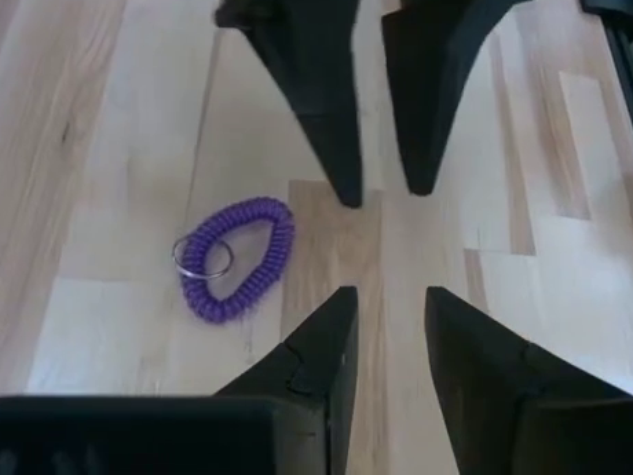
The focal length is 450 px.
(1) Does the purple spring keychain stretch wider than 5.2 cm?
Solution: No.
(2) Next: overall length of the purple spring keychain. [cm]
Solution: 5.6
